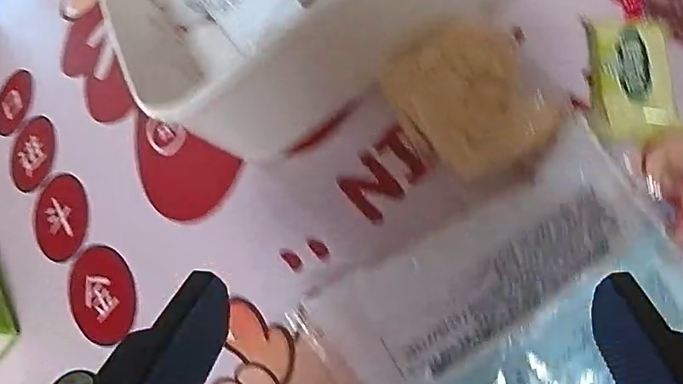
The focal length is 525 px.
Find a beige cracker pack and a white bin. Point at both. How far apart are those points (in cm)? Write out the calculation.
Beige cracker pack: pixel (468, 100), depth ≈ 23.2 cm
White bin: pixel (324, 75), depth ≈ 23.3 cm
Offset across the image ≈ 6.6 cm
Depth offset = 23.3 - 23.2 = 0.1 cm
Straight-line distance = √(offset across the image² + depth offset²) = √(6.6² + 0.1²) = 6.6 cm
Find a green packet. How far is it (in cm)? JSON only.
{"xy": [630, 75], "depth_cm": 23.4}
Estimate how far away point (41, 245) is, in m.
0.286
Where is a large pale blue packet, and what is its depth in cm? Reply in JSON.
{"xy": [516, 338], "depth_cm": 18.8}
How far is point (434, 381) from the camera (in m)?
0.188
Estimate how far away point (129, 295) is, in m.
0.260
